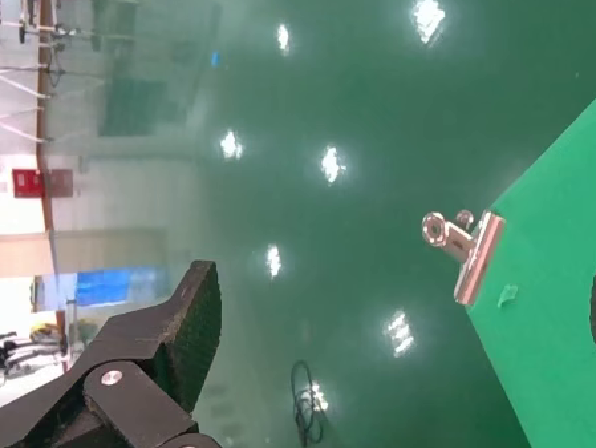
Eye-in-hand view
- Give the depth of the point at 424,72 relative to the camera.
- 465 millimetres
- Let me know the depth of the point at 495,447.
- 415 millimetres
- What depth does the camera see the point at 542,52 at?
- 357 millimetres
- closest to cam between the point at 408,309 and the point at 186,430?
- The point at 186,430
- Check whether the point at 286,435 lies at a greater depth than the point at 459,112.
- Yes
